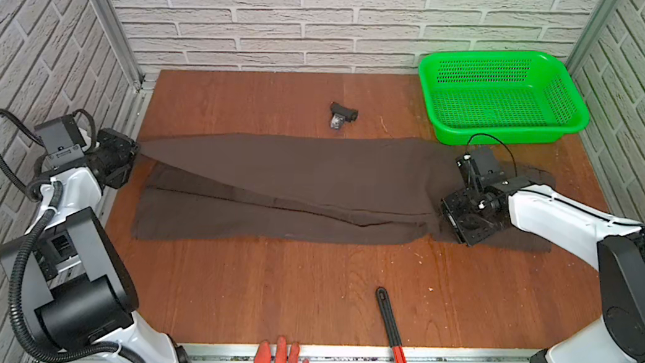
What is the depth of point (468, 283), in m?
0.89
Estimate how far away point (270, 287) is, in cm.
87.6
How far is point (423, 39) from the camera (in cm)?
119.6
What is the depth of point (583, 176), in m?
1.06
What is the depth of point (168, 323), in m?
0.83
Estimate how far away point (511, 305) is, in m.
0.87
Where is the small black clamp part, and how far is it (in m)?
(339, 114), 1.137 m
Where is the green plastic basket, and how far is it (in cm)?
(522, 96), 121.9 cm
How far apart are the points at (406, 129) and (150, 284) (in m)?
0.67
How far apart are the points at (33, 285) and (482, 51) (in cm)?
108.7
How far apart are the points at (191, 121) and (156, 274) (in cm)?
39.9
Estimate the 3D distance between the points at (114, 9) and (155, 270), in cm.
63.4
